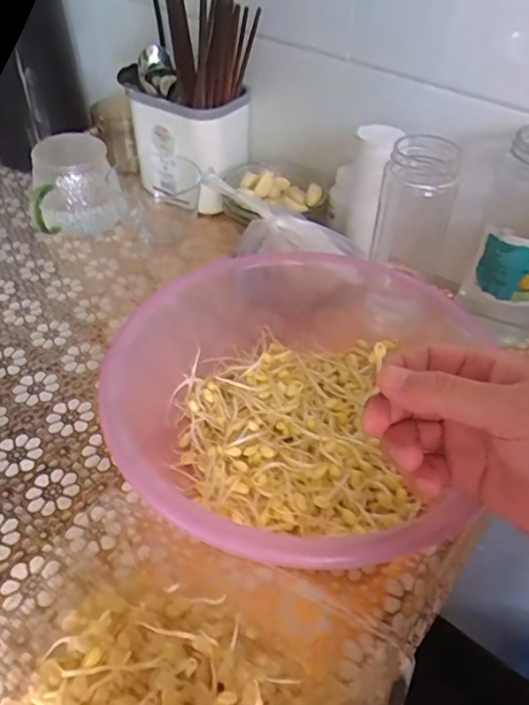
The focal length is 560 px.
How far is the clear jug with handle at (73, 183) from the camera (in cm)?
65.9
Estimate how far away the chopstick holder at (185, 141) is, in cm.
68.9
